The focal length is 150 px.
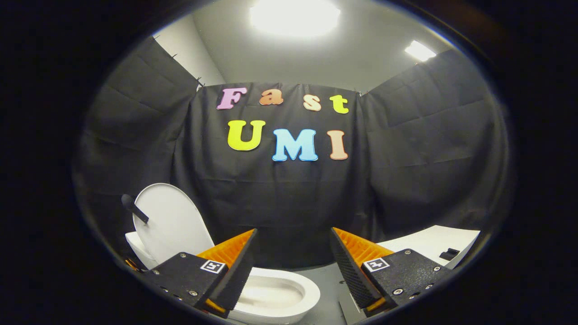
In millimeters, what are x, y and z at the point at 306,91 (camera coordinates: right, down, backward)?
(109, -876, -1296)

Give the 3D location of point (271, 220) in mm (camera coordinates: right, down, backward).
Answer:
(-184, 454, -1049)

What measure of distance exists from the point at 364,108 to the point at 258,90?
1.070 metres

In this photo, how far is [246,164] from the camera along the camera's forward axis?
1082mm

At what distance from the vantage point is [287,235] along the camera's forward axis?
1052mm

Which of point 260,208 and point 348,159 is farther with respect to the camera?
point 348,159

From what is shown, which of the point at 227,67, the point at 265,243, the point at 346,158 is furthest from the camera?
the point at 227,67

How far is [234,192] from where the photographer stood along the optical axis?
1.033 metres

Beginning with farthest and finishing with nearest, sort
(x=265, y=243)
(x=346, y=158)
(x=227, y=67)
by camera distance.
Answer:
(x=227, y=67) > (x=346, y=158) > (x=265, y=243)

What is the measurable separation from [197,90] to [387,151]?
1969 millimetres

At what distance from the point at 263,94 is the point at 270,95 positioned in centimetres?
6.5

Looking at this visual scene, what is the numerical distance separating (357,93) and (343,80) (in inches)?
27.66

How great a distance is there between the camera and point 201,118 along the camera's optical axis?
1.067m

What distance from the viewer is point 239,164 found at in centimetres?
107.1

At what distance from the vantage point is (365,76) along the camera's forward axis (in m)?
1.669

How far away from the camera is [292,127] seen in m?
1.199

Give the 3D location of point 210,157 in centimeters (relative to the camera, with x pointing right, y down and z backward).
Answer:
(-67.0, -9.9, -103.2)

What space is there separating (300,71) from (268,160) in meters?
1.882

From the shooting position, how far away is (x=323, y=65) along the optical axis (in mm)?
1674

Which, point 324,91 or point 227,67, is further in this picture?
point 227,67

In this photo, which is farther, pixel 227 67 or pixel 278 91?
pixel 227 67

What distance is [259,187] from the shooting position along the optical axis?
42.32 inches

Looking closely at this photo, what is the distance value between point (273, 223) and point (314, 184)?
0.470 metres
